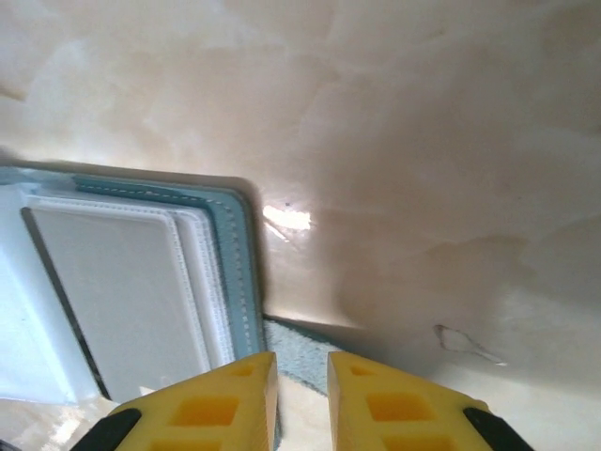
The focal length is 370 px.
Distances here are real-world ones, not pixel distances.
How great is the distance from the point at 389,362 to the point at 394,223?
0.043 metres

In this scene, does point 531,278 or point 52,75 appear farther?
point 52,75

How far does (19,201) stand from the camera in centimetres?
10.9

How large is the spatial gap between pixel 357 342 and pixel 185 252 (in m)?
0.053

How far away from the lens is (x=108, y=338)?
0.128 m

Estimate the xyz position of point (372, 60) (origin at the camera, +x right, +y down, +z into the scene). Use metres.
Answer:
(0.013, -0.031, 0.068)

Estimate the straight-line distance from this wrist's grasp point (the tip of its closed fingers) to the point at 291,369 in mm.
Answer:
26

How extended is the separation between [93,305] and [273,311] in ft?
0.204

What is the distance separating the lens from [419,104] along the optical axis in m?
0.068

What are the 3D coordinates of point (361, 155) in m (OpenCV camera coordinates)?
(0.013, -0.015, 0.077)

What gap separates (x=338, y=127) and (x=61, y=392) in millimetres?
152

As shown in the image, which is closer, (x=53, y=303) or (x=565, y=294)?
(x=565, y=294)

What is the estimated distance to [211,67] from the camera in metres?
0.080

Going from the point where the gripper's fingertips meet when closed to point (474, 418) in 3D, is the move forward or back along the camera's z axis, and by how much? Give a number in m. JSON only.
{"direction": "back", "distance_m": 0.034}

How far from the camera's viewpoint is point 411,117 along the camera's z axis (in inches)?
2.74

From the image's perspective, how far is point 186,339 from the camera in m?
0.114

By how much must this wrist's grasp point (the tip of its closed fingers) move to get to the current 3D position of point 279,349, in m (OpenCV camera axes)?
(-0.007, 0.002, 0.021)

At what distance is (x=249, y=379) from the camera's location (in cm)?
7.5

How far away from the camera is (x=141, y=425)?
5.9 cm

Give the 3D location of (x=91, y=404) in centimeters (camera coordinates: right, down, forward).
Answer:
(-10.9, 9.2, 19.1)

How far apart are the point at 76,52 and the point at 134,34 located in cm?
2.0

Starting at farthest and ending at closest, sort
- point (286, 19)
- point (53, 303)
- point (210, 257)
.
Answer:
point (53, 303) → point (210, 257) → point (286, 19)

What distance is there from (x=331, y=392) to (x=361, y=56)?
7.1cm

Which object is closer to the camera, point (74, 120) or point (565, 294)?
point (565, 294)

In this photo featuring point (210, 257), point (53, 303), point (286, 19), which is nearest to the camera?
point (286, 19)

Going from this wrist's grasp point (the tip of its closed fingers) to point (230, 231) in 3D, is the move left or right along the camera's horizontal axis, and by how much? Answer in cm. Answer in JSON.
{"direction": "left", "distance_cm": 1.8}

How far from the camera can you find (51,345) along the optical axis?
133mm
